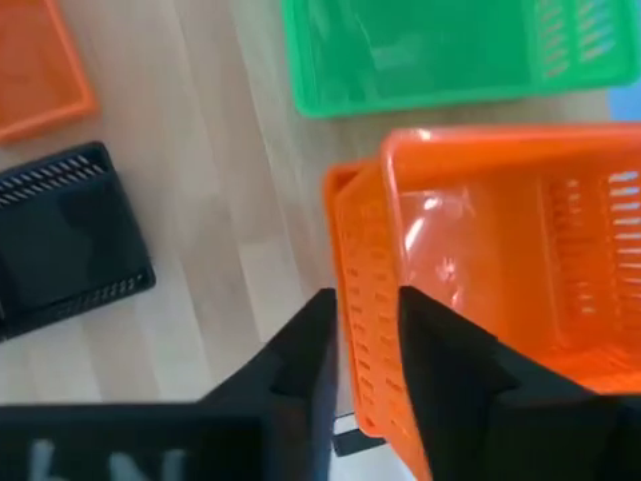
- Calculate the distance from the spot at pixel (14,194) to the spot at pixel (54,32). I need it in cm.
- Around 13.8 cm.
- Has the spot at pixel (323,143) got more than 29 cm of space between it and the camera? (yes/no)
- Yes.
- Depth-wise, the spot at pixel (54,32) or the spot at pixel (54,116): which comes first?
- The spot at pixel (54,116).
